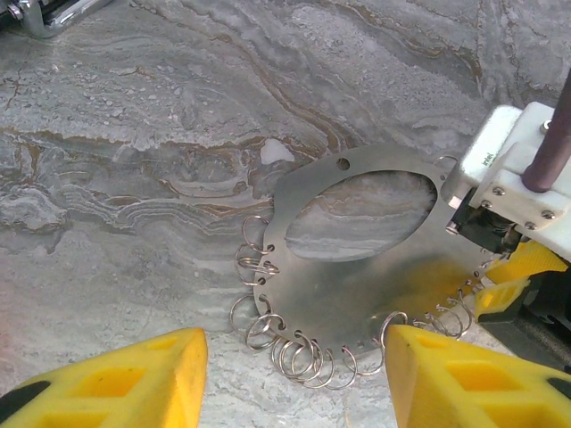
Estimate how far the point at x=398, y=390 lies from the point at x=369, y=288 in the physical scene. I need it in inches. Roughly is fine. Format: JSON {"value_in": 5}
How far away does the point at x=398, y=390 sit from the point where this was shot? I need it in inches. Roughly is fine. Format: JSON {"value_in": 3}
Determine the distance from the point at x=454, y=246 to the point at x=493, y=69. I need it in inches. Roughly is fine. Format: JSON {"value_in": 7}
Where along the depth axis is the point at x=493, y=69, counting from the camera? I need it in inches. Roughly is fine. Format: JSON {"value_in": 12}
